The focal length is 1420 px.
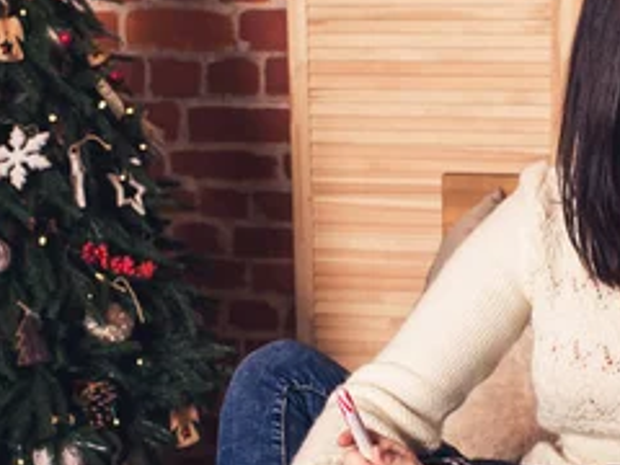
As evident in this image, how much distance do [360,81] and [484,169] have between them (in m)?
0.33

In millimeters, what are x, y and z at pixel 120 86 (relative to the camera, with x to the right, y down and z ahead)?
(-347, -268, 2723)

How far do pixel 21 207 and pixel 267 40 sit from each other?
92cm

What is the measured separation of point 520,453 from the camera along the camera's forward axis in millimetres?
2094

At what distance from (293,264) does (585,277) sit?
1560mm

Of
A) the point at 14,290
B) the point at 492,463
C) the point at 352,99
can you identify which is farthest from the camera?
the point at 352,99

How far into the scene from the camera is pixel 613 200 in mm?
1733

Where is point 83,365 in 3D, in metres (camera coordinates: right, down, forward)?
(-0.41, 0.24, 2.66)

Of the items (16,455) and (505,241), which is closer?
(505,241)

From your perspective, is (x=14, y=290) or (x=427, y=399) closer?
(x=427, y=399)

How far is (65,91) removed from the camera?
259 cm

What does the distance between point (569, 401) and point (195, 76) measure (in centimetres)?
175

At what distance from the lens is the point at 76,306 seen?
263 cm

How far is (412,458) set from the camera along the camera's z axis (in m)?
1.54

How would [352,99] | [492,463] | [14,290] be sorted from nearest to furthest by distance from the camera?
[492,463]
[14,290]
[352,99]

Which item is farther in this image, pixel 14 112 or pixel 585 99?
pixel 14 112

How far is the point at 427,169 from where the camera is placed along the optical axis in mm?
3094

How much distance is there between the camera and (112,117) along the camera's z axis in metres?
2.69

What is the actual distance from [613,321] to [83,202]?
3.79ft

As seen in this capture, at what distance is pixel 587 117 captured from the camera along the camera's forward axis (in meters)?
1.78

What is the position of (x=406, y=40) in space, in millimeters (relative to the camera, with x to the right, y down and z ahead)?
(209, -413, 3081)

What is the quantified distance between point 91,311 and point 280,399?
0.81 m

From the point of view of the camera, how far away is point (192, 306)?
9.09 ft
